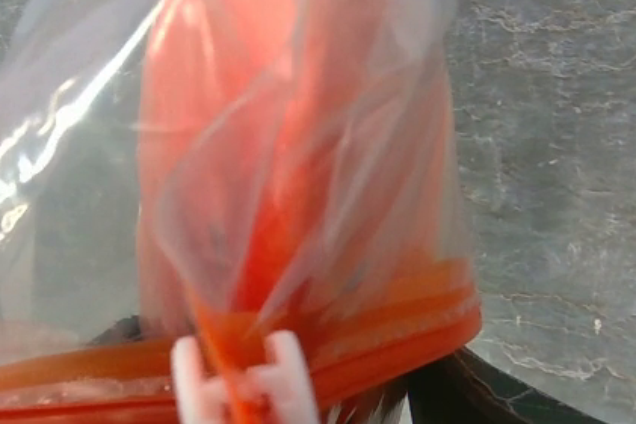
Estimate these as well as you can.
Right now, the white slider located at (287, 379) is 6.2 cm from the gripper tips.
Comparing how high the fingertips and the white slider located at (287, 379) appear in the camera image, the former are higher.
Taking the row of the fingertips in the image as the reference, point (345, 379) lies below it.
